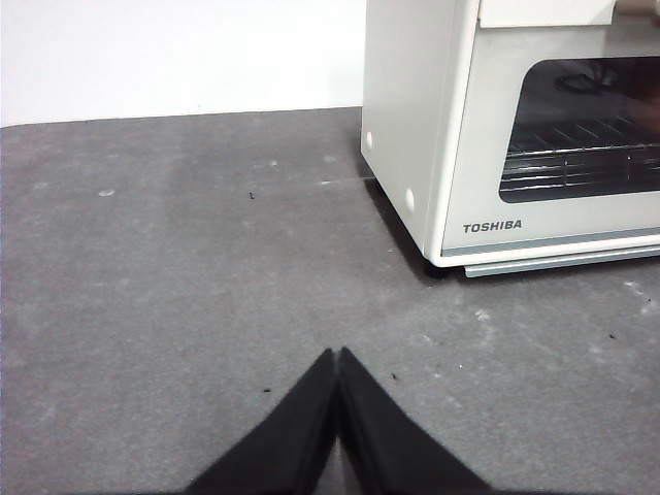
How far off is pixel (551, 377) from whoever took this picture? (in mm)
277 millimeters
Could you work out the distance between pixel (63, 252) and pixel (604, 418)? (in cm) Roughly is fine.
40 centimeters
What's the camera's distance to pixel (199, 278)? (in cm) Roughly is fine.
35 centimeters
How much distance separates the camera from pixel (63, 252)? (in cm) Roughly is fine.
38 centimeters
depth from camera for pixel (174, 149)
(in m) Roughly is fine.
0.58 meters
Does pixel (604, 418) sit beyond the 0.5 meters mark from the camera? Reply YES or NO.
NO
